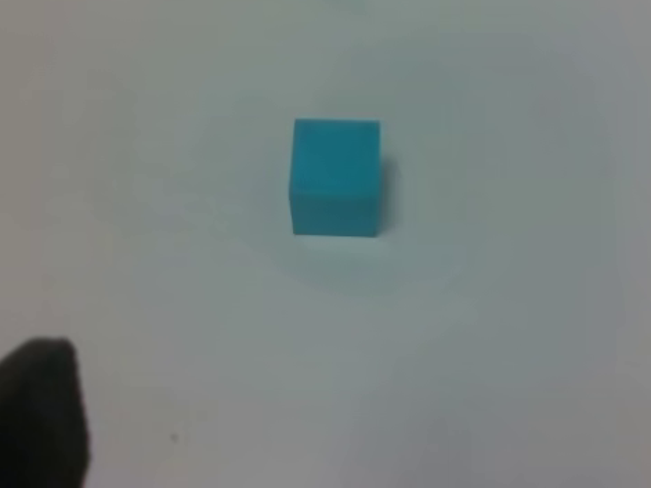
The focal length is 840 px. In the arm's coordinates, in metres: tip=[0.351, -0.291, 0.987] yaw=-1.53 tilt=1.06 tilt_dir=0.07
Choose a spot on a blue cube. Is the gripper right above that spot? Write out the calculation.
Blue cube: pixel (335, 176)
Spot straight below the gripper: below the picture
Offset right in the picture ≈ -0.010 m
Offset up in the picture ≈ 0.174 m
Picture right, in the arm's axes = (cos(yaw), sin(yaw)) = (cos(-1.53), sin(-1.53)) = (0.041, -0.999)
Picture up, in the arm's axes = (-sin(yaw), cos(yaw)) = (0.999, 0.041)
Move = offset right · picture right + offset up · picture up = -0.010 · (0.041, -0.999) + 0.174 · (0.999, 0.041) = (0.173, 0.017) m
New position = tip + move = (0.351, -0.291) + (0.173, 0.017) = (0.524, -0.274) m
Distance to move = √(0.173² + 0.017²) = 0.174 m
Lined up (within 0.02 m)? 0.174 ≥ 0.02, so no
